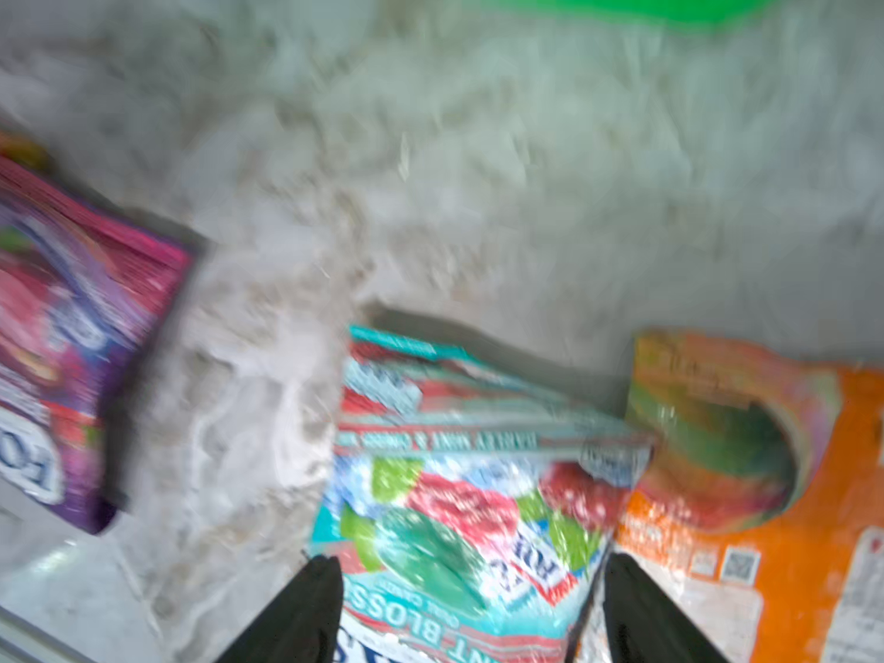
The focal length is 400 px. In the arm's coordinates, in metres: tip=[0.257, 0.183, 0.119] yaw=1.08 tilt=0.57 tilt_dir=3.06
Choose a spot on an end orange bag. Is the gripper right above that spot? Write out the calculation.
End orange bag: pixel (834, 514)
Spot straight below the gripper: (510, 504)
Gap right in the picture ≈ 0.108 m
Gap up in the picture ≈ 0.002 m
Picture right, in the arm's axes = (cos(yaw), sin(yaw)) = (cos(1.08), sin(1.08)) = (0.471, 0.882)
Picture up, in the arm's axes = (-sin(yaw), cos(yaw)) = (-0.882, 0.471)
Move = gap right × picture right + gap up × picture up = 0.108 × (0.471, 0.882) + 0.002 × (-0.882, 0.471) = (0.049, 0.096) m
New position = tip + move = (0.257, 0.183) + (0.049, 0.096) = (0.306, 0.279) m
Distance to move = √(0.049² + 0.096²) = 0.108 m
Lined up (within 0.02 m)? 0.108 ≥ 0.02, so no
